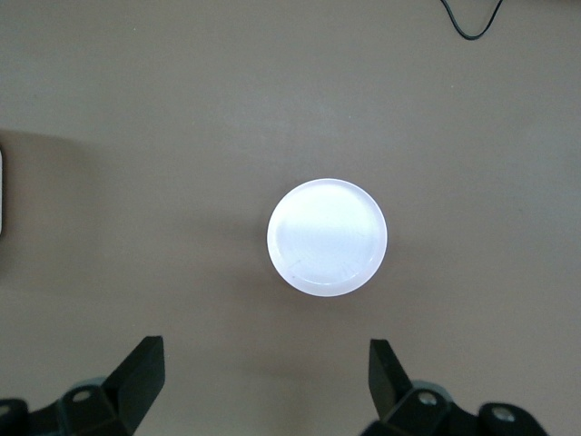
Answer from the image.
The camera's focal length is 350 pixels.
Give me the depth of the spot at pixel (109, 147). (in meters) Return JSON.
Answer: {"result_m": 0.55}
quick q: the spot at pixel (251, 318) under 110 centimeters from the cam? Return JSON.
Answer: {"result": true}
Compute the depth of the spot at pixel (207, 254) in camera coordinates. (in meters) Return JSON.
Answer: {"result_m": 0.57}
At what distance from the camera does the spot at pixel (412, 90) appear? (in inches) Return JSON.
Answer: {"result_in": 21}
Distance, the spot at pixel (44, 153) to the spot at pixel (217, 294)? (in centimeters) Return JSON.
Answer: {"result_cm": 36}
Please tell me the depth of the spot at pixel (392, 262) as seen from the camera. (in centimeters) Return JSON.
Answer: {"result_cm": 56}
